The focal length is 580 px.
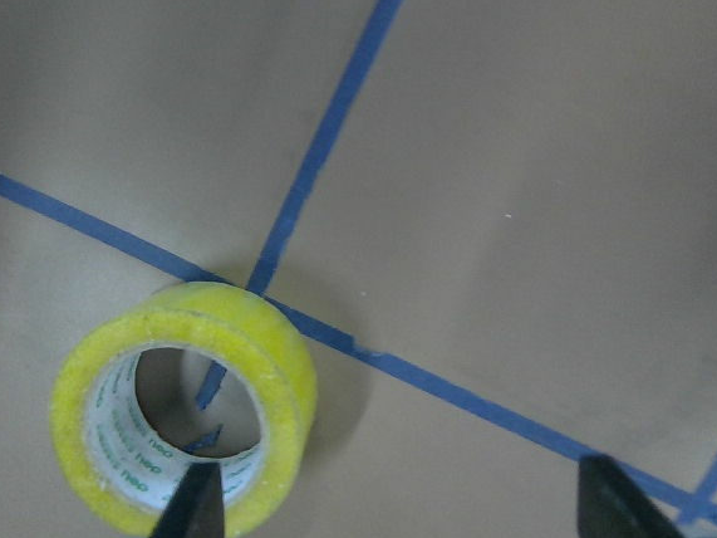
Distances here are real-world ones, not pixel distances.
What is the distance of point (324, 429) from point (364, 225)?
0.105m

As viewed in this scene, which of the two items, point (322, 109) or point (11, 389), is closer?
point (322, 109)

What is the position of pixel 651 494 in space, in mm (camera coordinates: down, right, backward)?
(111, 144, -289)

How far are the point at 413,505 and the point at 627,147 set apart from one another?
7.87 inches

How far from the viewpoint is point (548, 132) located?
0.844 feet

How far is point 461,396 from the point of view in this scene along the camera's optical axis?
0.934ft

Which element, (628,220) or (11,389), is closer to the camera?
(628,220)

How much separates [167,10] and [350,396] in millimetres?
198

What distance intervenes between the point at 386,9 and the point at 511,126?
0.245 feet

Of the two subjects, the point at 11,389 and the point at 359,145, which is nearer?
the point at 359,145

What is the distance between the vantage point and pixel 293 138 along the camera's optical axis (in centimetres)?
26.4

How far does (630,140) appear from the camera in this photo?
0.256 metres

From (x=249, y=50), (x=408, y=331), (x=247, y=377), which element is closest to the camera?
(x=247, y=377)

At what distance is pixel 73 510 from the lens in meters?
0.312

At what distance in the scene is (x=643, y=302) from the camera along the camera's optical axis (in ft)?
0.886

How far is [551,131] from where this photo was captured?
25.7 cm

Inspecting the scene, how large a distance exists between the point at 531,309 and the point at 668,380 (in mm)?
74

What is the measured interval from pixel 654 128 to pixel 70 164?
0.872 ft

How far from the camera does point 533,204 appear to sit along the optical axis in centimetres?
26.4

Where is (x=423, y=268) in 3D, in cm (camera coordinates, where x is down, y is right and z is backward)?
(0.0, 3.0, -27.3)

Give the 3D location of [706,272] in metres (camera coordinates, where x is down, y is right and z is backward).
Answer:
(0.001, 0.158, -0.266)

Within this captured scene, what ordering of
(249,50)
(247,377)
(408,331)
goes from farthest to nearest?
(408,331) > (249,50) > (247,377)

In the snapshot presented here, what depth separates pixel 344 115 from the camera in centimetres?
26.1
